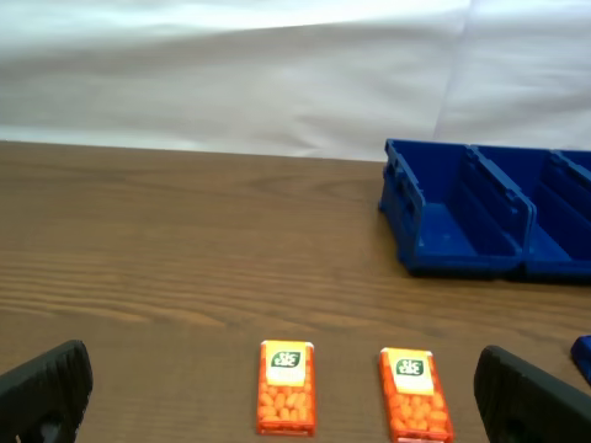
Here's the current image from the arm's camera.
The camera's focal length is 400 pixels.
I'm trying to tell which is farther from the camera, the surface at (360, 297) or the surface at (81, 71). the surface at (81, 71)
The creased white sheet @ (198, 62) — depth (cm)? 53.9 cm
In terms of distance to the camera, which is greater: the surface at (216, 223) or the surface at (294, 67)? the surface at (294, 67)
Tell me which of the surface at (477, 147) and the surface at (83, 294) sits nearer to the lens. the surface at (83, 294)
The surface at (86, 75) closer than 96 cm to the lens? yes
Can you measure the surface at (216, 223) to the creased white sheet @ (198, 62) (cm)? 24.4 cm
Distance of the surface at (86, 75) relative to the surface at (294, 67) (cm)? 29.6 cm
